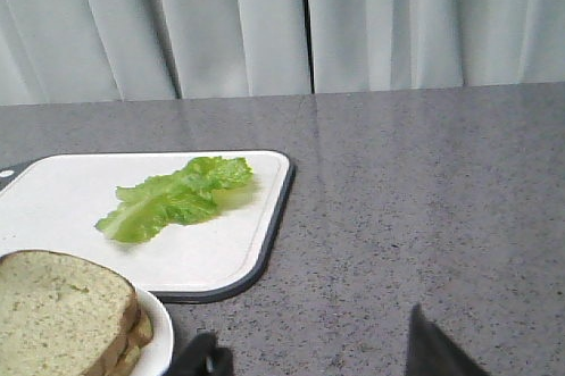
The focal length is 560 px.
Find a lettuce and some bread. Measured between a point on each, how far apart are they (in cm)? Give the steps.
Lettuce: at (177, 198), depth ~ 52.1 cm
Bread: at (53, 343), depth ~ 34.4 cm
Difference across the image ~ 10.1 cm
Depth difference = 52.1 - 34.4 = 17.7 cm
Total distance = sqrt(difference across the image**2 + depth difference**2) = sqrt(10.1**2 + 17.7**2) = 20.4 cm
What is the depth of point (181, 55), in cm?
76.9
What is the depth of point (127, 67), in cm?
78.4
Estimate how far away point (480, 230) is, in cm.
47.0
